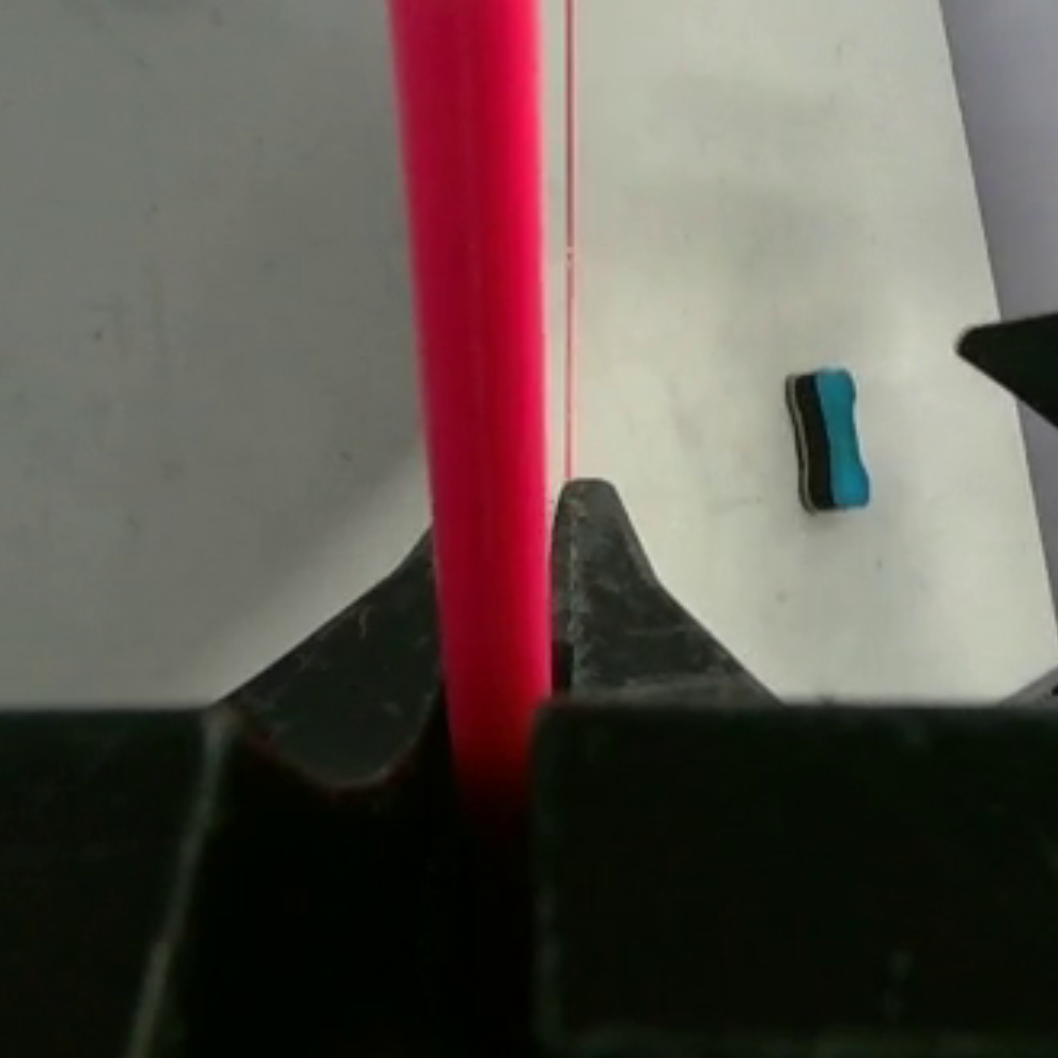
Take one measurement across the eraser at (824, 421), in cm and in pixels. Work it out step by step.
Real size ~ 6.9 cm
Endpoints: (818, 370), (836, 507)
Size in pixels = sqrt((836 - 818)**2 + (507 - 370)**2) = 138 px
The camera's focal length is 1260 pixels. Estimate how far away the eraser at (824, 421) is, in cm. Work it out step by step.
Distance = focal length * real size / size in pixels = 1260 * 6.9 / 138 = 63.0 cm
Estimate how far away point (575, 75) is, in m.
0.558
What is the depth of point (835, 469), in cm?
63.5
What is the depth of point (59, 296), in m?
0.360
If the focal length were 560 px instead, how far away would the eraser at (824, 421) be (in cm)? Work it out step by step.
Distance = focal length * real size / size in pixels = 560 * 6.9 / 138 = 28.0 cm
